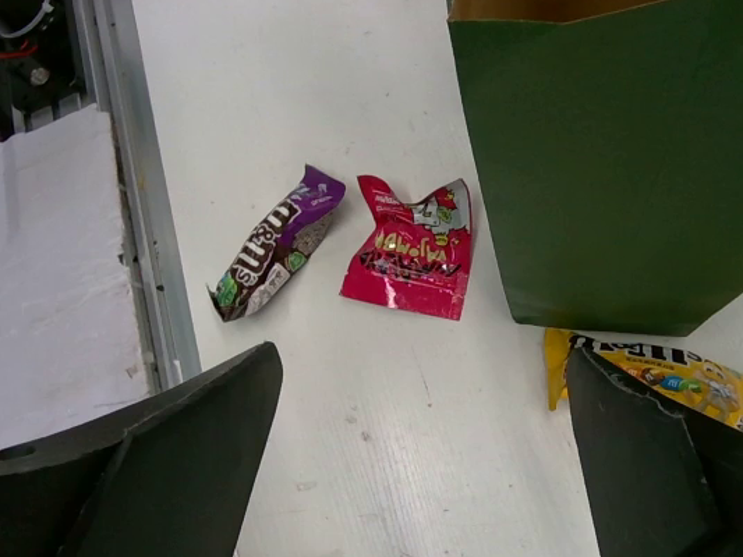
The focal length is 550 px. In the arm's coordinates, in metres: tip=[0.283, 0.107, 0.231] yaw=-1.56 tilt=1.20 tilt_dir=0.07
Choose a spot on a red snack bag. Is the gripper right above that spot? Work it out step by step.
Red snack bag: pixel (411, 265)
Spot straight below the gripper: (487, 425)
Offset right in the picture ≈ -0.051 m
Offset up in the picture ≈ 0.111 m
Picture right, in the arm's axes = (cos(yaw), sin(yaw)) = (cos(-1.56), sin(-1.56)) = (0.011, -1.000)
Picture up, in the arm's axes = (-sin(yaw), cos(yaw)) = (1.000, 0.011)
Move = offset right · picture right + offset up · picture up = -0.051 · (0.011, -1.000) + 0.111 · (1.000, 0.011) = (0.110, 0.052) m
New position = tip + move = (0.283, 0.107) + (0.110, 0.052) = (0.393, 0.159) m
Distance to move = √(0.110² + 0.052²) = 0.122 m
Lined up (within 0.02 m)? 0.122 ≥ 0.02, so no
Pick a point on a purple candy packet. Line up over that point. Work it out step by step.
Purple candy packet: pixel (287, 236)
Spot straight below the gripper: (487, 425)
Offset right in the picture ≈ -0.140 m
Offset up in the picture ≈ 0.132 m
Picture right, in the arm's axes = (cos(yaw), sin(yaw)) = (cos(-1.56), sin(-1.56)) = (0.011, -1.000)
Picture up, in the arm's axes = (-sin(yaw), cos(yaw)) = (1.000, 0.011)
Move = offset right · picture right + offset up · picture up = -0.140 · (0.011, -1.000) + 0.132 · (1.000, 0.011) = (0.130, 0.141) m
New position = tip + move = (0.283, 0.107) + (0.130, 0.141) = (0.413, 0.248) m
Distance to move = √(0.130² + 0.141²) = 0.192 m
Lined up before moving (within 0.02 m)? 0.192 ≥ 0.02, so no
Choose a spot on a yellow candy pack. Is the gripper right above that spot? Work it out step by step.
Yellow candy pack: pixel (706, 386)
Spot straight below the gripper: (487, 425)
Offset right in the picture ≈ 0.123 m
Offset up in the picture ≈ 0.016 m
Picture right, in the arm's axes = (cos(yaw), sin(yaw)) = (cos(-1.56), sin(-1.56)) = (0.011, -1.000)
Picture up, in the arm's axes = (-sin(yaw), cos(yaw)) = (1.000, 0.011)
Move = offset right · picture right + offset up · picture up = 0.123 · (0.011, -1.000) + 0.016 · (1.000, 0.011) = (0.017, -0.123) m
New position = tip + move = (0.283, 0.107) + (0.017, -0.123) = (0.300, -0.016) m
Distance to move = √(0.017² + (-0.123)²) = 0.124 m
Lined up (within 0.02 m)? 0.124 ≥ 0.02, so no
